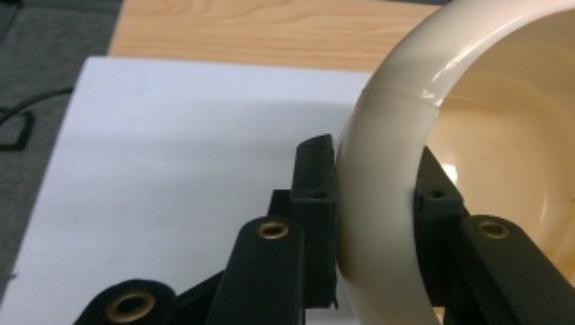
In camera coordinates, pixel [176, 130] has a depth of 8 in.
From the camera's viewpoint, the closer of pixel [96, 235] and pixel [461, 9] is pixel [461, 9].
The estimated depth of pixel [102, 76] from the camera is 9 in.
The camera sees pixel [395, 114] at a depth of 3 in.
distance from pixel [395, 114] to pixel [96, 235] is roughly 6 in
